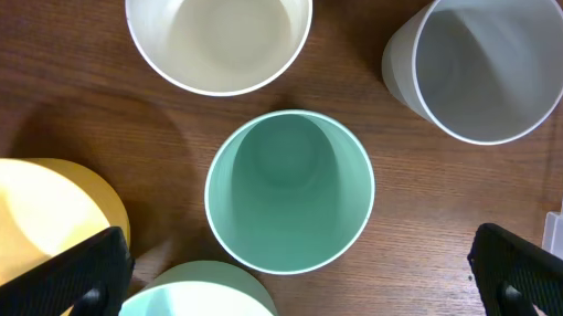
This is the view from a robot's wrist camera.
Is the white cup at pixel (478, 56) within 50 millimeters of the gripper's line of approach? Nope.
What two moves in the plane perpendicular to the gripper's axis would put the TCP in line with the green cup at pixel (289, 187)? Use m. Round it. Left: 0.01 meters / down: 0.08 meters.
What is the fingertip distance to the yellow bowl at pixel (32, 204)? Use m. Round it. 0.23 meters.
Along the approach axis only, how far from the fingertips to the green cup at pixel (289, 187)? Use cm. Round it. 13 centimeters.
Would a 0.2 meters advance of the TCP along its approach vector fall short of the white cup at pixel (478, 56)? Nope.
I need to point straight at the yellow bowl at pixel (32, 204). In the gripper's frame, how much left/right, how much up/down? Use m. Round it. Left: 0.18 meters / down: 0.08 meters.
